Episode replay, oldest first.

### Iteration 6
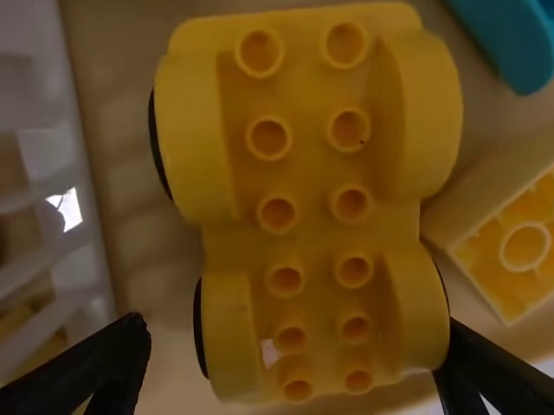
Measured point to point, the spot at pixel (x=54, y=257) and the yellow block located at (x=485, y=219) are 11.4 cm apart.

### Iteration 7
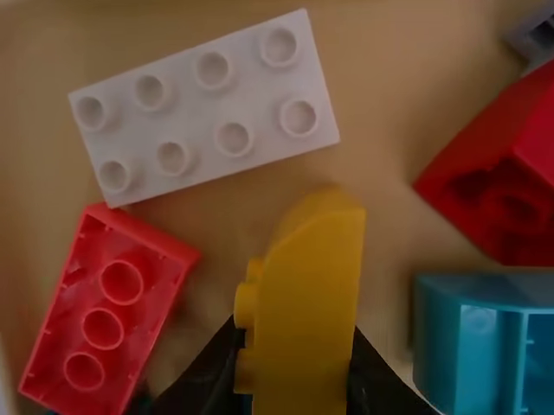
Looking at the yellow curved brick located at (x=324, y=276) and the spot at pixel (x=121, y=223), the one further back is the spot at pixel (x=121, y=223).
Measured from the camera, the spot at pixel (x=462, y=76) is 8.4 cm away.
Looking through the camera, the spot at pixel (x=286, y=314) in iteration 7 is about 6.3 cm away.

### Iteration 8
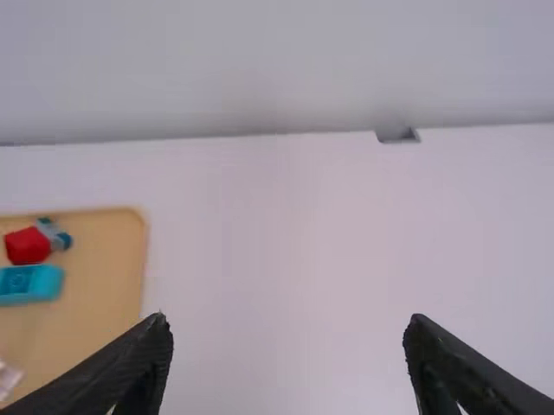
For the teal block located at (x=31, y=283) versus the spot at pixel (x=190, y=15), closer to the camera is the teal block located at (x=31, y=283).
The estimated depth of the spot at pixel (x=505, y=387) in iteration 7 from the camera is 7.7 cm.
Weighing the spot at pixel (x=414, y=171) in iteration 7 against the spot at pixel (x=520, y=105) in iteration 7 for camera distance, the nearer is the spot at pixel (x=520, y=105) in iteration 7.
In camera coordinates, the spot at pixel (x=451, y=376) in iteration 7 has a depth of 8.0 cm.
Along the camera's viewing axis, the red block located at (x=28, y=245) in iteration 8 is 34.5 cm out.
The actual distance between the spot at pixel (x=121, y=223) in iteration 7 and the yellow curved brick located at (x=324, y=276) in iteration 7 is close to 6.0 cm.
